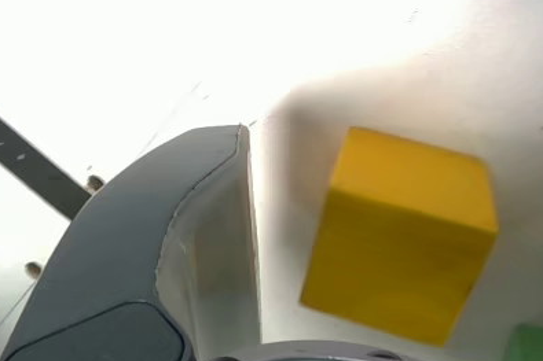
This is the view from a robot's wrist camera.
the yellow cube aperture needed	0.039 meters
the yellow cube camera depth	0.128 meters
